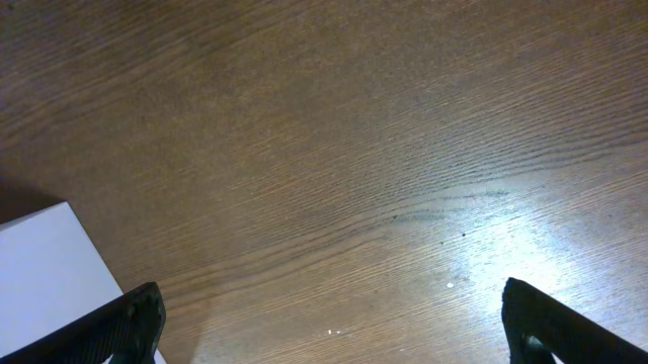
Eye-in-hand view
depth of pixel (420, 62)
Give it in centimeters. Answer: 21.9 centimeters
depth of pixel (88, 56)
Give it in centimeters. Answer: 21.6 centimeters
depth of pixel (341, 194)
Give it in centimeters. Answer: 24.4 centimeters
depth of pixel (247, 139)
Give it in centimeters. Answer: 23.2 centimeters
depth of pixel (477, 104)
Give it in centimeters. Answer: 22.6 centimeters
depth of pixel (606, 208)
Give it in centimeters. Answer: 24.8 centimeters
